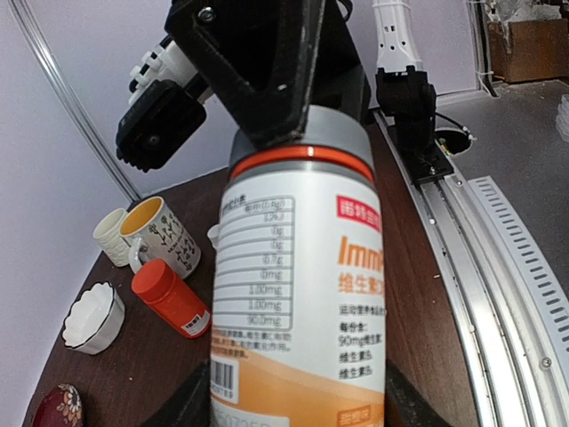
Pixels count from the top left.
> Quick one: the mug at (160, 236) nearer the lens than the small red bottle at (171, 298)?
No.
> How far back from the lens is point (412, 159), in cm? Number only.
45.5
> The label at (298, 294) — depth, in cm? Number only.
6.7
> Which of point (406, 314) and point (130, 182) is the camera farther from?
point (130, 182)
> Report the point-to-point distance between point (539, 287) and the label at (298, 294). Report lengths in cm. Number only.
31.4
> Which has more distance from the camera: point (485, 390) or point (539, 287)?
point (539, 287)
